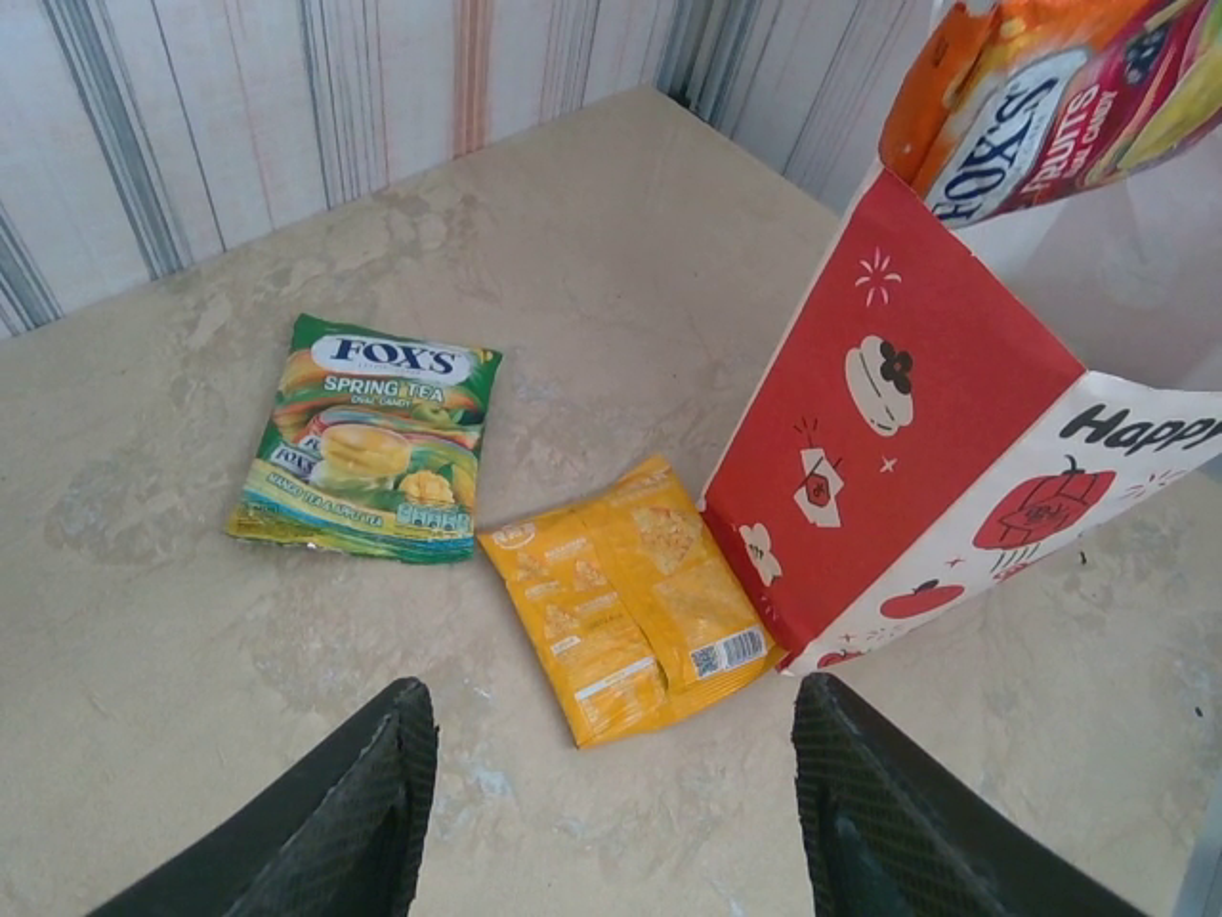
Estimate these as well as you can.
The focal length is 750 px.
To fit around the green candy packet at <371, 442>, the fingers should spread 12.4 centimetres.
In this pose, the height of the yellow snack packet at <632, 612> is 2.3 centimetres.
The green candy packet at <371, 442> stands 2.9 centimetres high.
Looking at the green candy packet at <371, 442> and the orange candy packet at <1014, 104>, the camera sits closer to the orange candy packet.
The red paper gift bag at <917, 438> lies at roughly 29.2 centimetres from the camera.
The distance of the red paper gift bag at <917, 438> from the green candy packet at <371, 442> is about 29.5 centimetres.
